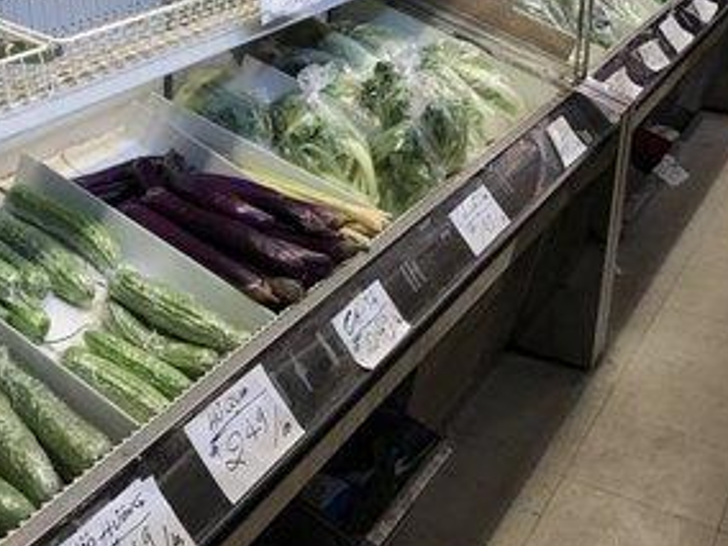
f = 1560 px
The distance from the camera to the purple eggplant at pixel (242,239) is 198 centimetres.
